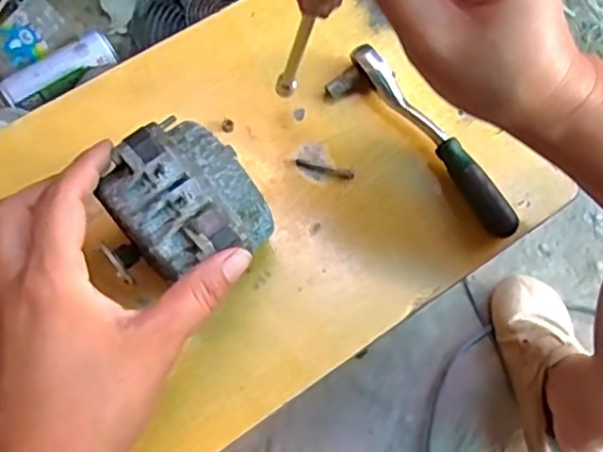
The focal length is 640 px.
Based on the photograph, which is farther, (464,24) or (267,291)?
(267,291)

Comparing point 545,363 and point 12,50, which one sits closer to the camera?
point 545,363

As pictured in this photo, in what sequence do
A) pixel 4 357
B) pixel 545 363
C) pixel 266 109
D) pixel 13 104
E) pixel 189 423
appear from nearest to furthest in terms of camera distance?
pixel 4 357 < pixel 189 423 < pixel 266 109 < pixel 545 363 < pixel 13 104

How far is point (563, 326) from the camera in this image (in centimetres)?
77.6

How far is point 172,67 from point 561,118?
25.5cm

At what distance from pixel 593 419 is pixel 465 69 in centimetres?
52.6

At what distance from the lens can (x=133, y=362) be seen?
0.272 metres

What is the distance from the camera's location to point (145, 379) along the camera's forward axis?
10.76 inches

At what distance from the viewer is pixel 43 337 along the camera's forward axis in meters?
0.265

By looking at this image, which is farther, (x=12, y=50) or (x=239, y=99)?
(x=12, y=50)

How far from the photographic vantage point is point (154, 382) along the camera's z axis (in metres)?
0.276

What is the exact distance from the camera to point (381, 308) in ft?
1.266

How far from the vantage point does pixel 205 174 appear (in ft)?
1.036

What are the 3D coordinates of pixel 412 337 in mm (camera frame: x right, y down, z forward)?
(142, 143, 810)

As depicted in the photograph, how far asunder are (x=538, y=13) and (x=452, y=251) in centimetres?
18.8

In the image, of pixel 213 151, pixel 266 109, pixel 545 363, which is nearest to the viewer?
pixel 213 151

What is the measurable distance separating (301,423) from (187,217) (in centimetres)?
53.6

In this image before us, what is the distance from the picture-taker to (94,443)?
0.255 meters

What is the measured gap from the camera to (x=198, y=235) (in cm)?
30.6

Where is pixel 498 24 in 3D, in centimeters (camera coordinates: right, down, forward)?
(7.3, -7.4, 23.0)

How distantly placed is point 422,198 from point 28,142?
24.4 centimetres

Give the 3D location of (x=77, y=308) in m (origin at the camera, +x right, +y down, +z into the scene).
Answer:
(-0.094, 0.035, 0.272)

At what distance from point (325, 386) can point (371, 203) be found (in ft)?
1.422
